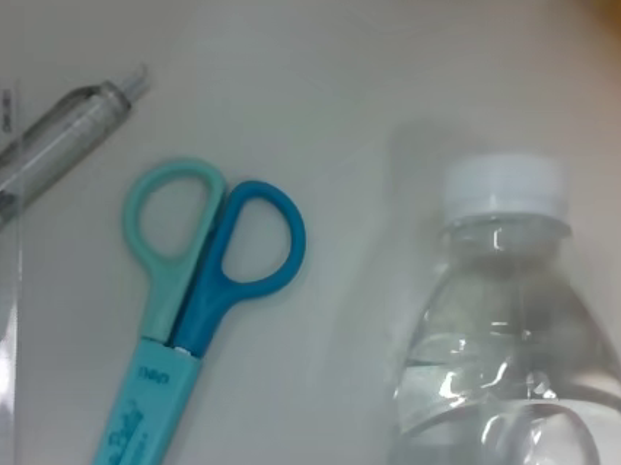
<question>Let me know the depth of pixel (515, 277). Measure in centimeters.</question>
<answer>22.1 cm.</answer>
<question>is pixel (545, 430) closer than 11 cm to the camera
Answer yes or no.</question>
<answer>No.</answer>
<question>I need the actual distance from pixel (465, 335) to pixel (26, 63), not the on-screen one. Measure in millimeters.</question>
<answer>152 mm.</answer>
